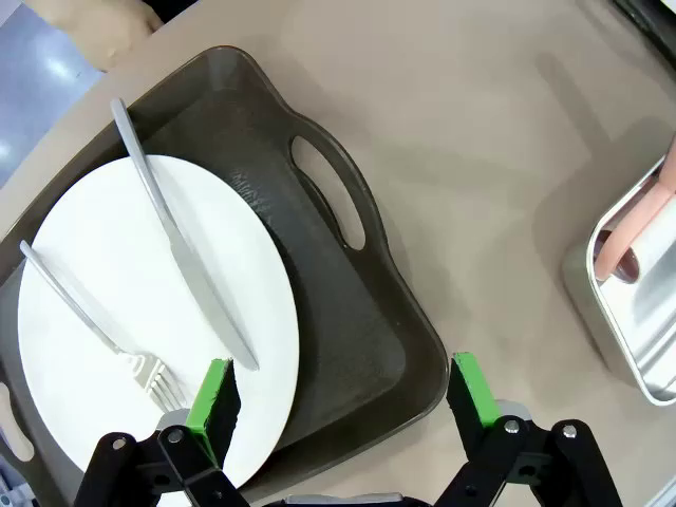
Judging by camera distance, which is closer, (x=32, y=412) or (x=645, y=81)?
(x=645, y=81)

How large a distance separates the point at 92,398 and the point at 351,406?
0.198 meters

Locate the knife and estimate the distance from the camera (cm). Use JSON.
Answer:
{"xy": [181, 243], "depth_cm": 23.2}

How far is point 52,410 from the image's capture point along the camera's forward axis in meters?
0.238

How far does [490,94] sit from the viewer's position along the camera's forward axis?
0.798ft

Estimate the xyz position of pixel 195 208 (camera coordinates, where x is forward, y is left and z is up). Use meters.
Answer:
(0.235, 0.091, 0.033)

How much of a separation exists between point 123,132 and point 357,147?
0.168m

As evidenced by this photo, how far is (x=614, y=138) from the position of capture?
0.749 feet

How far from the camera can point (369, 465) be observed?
227 millimetres

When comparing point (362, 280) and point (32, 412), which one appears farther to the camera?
point (32, 412)

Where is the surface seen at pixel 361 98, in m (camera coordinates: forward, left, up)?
(0.253, -0.017, 0.113)

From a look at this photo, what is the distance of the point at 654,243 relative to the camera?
0.576 ft

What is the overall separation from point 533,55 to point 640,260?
0.575 feet

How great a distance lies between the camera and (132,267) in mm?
244

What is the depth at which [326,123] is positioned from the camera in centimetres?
25.4

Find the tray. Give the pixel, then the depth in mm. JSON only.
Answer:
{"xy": [350, 316], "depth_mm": 235}

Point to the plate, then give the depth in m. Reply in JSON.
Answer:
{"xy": [147, 316], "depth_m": 0.239}

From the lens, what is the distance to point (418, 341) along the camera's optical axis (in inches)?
8.46

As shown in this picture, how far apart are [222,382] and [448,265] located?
0.162 m

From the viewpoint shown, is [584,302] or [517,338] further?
[517,338]
